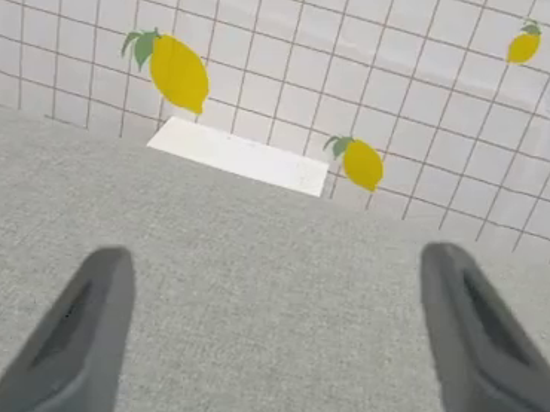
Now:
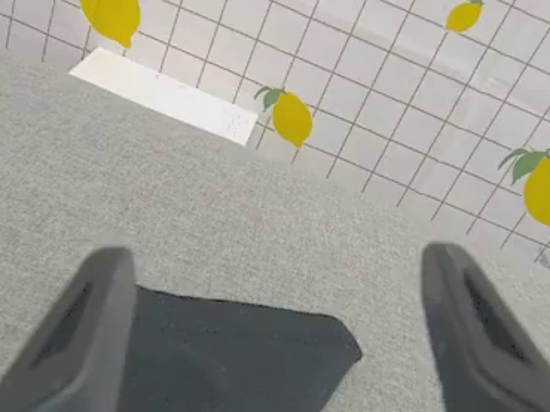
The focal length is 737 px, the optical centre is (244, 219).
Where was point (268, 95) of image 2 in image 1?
[337, 145]
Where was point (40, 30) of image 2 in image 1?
[117, 106]
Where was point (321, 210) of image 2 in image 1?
[409, 254]
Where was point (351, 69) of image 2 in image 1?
[416, 110]
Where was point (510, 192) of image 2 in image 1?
out of view
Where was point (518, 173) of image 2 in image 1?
out of view
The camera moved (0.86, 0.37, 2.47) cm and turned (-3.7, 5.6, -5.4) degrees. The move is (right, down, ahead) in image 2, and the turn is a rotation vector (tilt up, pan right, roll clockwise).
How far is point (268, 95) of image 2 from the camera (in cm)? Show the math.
Match in image 1: (337, 145)
Lens distortion: small
Without the rotation = (337, 145) rotated by (3.7, -5.6, 5.4) degrees = (274, 103)
Shift in y = 103 - 95 = 8 px, too small to triangulate
Depth ~ 87.0 cm
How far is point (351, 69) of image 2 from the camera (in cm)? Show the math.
Match in image 1: (416, 110)
Lens distortion: small
Without the rotation = (416, 110) rotated by (3.7, -5.6, 5.4) degrees = (355, 77)
Shift in y = 77 - 69 = 8 px, too small to triangulate
Depth ~ 83.2 cm
